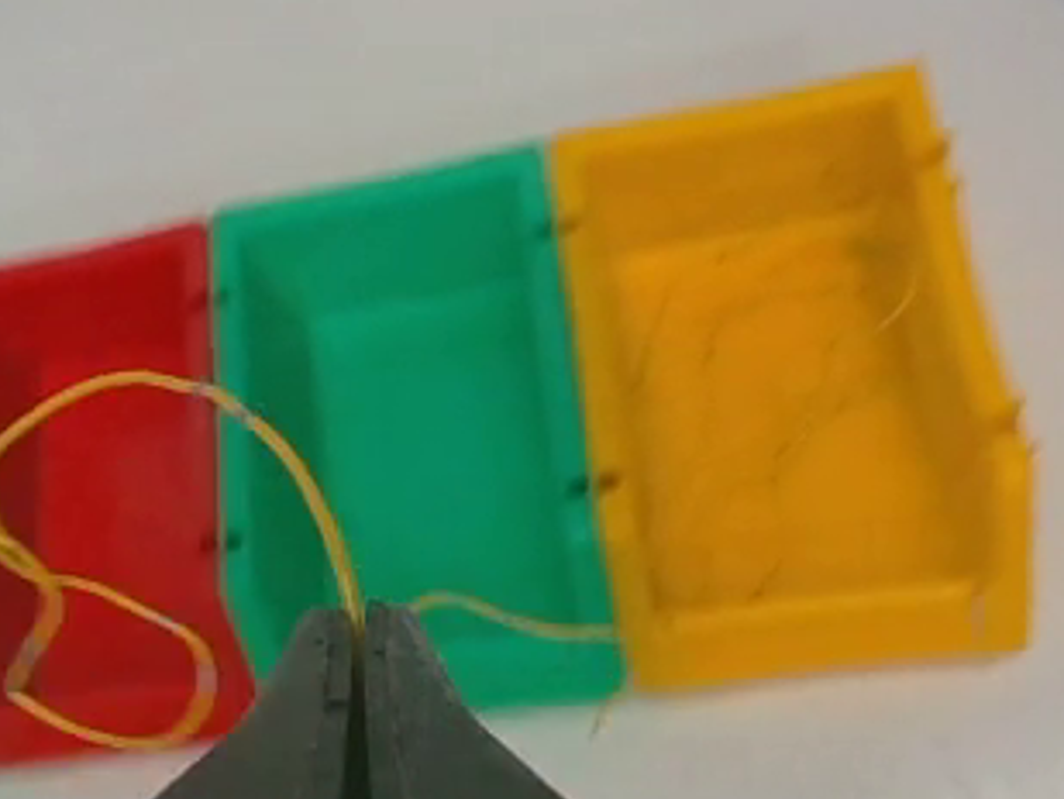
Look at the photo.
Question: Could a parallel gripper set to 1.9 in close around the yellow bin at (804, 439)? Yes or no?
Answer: no

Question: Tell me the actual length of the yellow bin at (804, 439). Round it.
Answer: Looks like 18 cm.

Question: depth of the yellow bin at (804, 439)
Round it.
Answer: Close to 46 cm.

